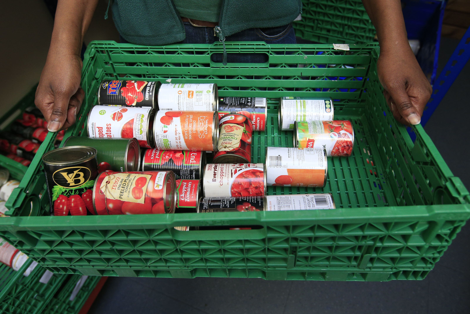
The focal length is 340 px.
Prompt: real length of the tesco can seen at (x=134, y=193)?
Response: 10.4 cm

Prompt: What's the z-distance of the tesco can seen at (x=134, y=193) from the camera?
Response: 42.0 cm

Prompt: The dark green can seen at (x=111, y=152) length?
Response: 11.2 cm

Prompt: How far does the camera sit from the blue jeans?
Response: 60.5 cm

